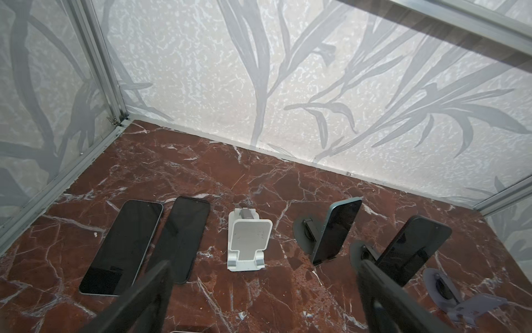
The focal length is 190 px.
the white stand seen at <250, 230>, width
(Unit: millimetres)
68 millimetres, roughly.
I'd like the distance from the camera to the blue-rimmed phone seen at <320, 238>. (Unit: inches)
Roughly 13.2 inches from the viewpoint.
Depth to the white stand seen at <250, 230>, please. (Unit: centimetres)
Around 30.4 centimetres.
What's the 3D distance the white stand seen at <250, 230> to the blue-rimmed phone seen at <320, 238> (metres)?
About 0.129 metres, straight-line.
